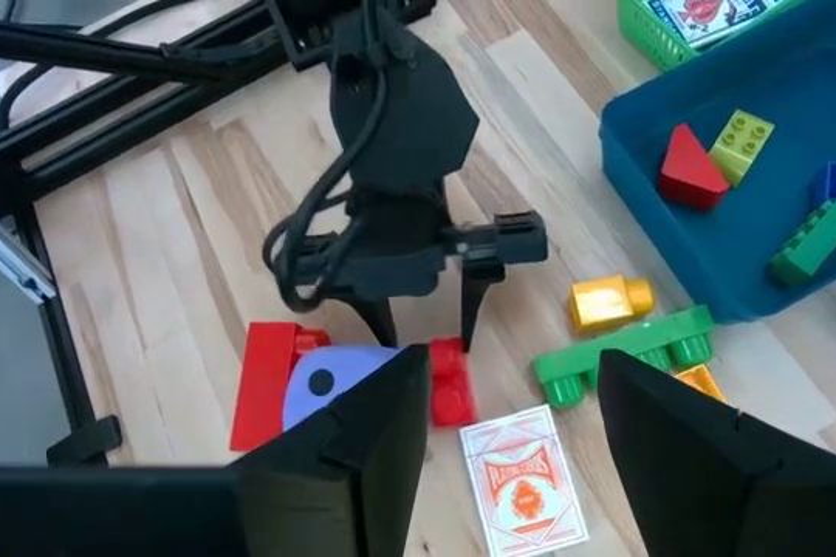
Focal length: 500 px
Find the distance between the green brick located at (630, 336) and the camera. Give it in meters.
0.351 meters.
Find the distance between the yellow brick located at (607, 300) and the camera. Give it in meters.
0.359 meters.
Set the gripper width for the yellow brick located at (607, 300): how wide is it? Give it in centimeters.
3.6 centimeters.
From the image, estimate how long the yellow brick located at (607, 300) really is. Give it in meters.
0.063 meters.
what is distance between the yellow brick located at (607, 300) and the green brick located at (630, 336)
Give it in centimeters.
2.9 centimeters.
